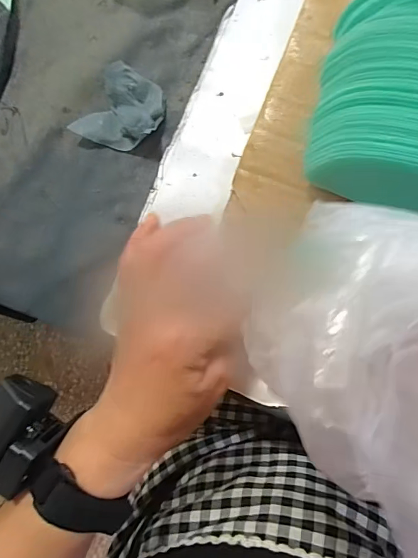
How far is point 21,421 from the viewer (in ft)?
0.781

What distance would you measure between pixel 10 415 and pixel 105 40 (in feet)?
0.916

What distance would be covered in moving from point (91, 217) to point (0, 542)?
21.0 centimetres

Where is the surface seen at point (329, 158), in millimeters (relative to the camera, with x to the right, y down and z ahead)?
(74, -75, 236)

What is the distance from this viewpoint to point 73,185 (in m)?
0.312

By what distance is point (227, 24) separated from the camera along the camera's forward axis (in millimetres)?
293

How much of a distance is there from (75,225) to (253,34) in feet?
0.669

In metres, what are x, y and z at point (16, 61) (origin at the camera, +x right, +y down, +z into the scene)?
(-0.156, -0.176, 0.316)

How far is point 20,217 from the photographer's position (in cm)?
31.5

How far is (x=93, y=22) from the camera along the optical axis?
30.9 cm

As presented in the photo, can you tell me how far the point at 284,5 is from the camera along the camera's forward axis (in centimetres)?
29.3

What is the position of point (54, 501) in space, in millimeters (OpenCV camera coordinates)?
(-86, 123, 235)

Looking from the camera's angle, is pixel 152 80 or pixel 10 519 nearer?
pixel 10 519

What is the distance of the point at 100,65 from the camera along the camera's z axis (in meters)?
0.308

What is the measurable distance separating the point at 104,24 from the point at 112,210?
0.151 m

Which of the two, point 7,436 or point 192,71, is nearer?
point 7,436

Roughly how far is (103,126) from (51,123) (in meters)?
0.043

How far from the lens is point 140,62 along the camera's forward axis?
0.304 meters

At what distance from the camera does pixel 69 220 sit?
1.025ft

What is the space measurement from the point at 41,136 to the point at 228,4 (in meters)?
0.180

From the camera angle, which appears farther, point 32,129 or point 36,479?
point 32,129
